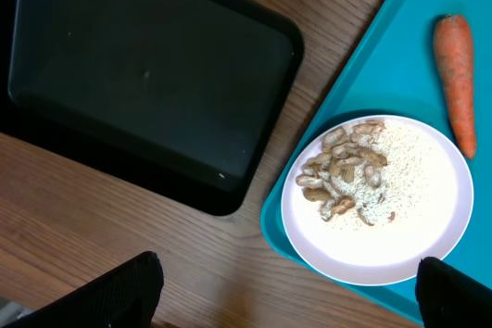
Query: Is there more horizontal room between the plate seen at (370, 258) and the right edge of the photo than between it and the left edge?
A: yes
B: no
Result: B
Query: If the arm reached for the image centre instead of the carrot seen at (452, 36), which way would it be off from the carrot seen at (452, 36), right or left?
A: right
B: left
Result: B
